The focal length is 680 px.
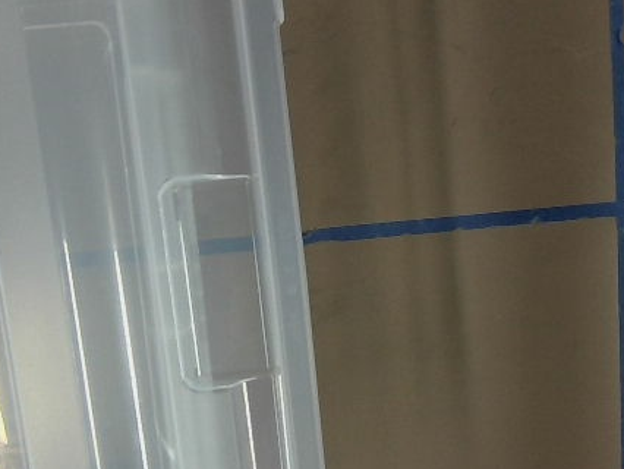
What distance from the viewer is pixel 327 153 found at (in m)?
0.45

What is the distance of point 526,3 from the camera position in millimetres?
453

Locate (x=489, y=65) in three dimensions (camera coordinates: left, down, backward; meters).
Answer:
(-0.116, -0.110, -0.455)

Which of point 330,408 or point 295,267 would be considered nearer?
point 295,267

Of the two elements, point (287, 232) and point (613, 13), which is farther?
point (613, 13)

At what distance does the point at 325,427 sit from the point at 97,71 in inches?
10.87

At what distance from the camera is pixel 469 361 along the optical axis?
471mm

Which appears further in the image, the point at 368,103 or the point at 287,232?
the point at 368,103

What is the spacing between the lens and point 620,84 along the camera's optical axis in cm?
46.2

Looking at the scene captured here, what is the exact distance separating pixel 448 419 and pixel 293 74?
0.26m

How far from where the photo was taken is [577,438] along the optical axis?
48.2 centimetres

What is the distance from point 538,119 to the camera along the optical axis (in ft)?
1.51

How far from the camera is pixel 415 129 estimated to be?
1.492 feet

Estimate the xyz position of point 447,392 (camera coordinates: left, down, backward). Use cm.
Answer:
(-9.5, 11.0, -47.2)

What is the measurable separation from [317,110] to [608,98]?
0.19 meters

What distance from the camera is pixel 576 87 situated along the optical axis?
46.0cm

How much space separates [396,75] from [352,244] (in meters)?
0.11

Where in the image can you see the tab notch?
(218, 279)
